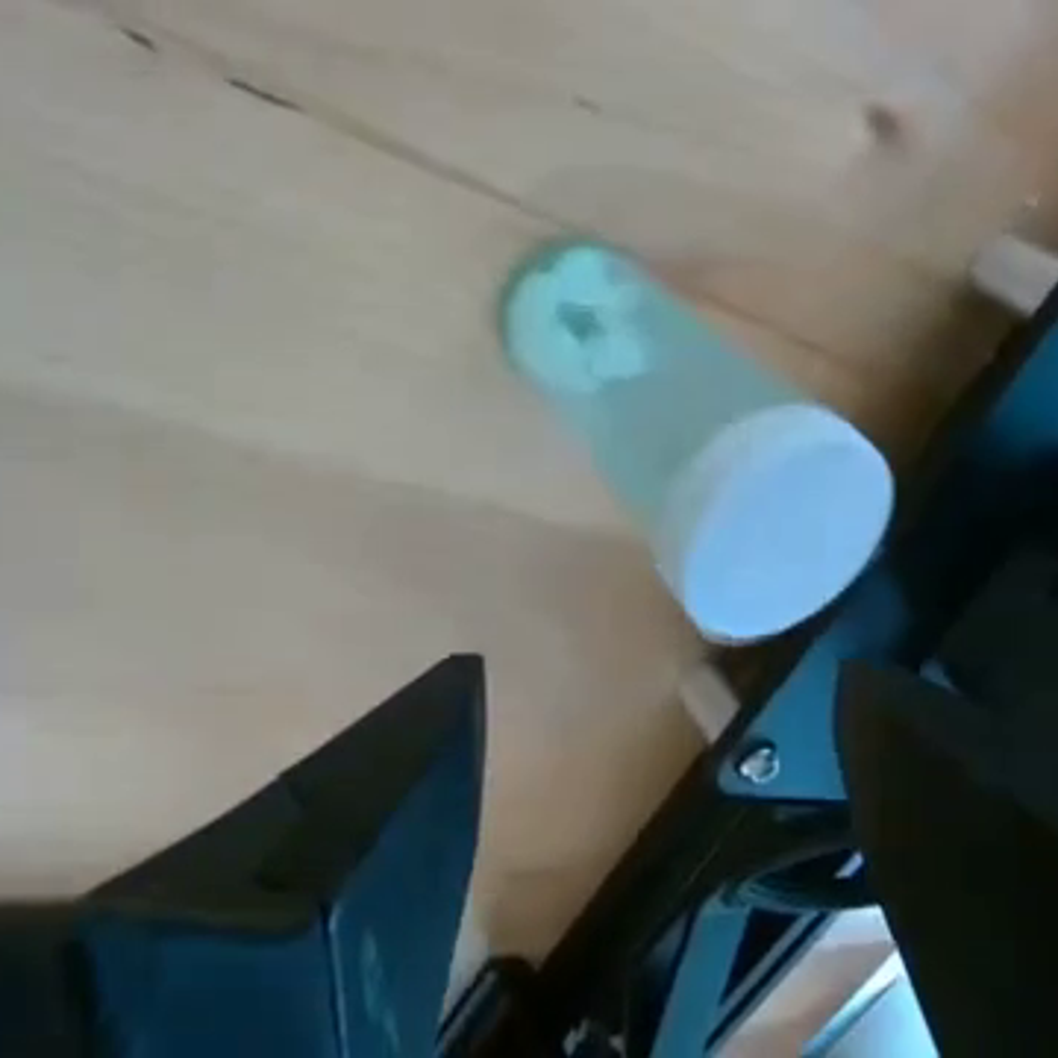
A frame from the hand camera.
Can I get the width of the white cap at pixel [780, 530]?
2.6 cm.
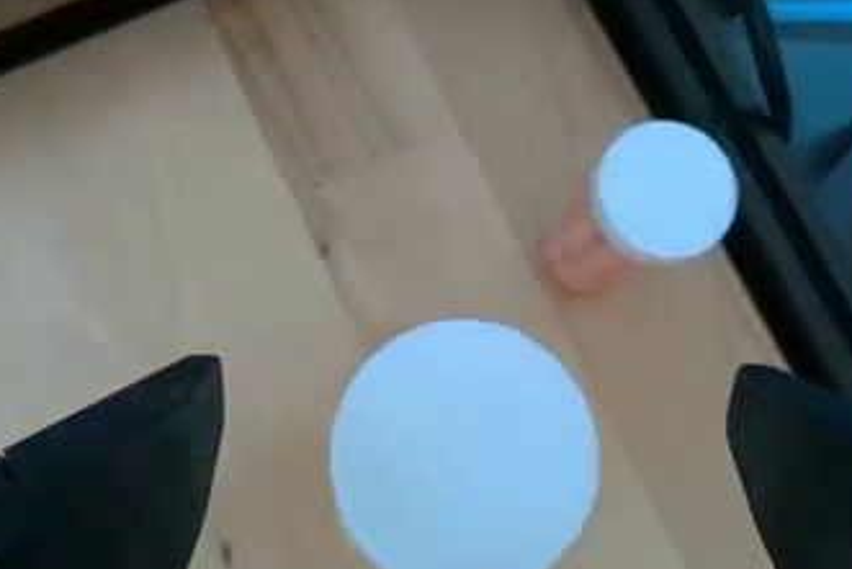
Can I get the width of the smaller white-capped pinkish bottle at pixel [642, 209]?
2.3 cm.
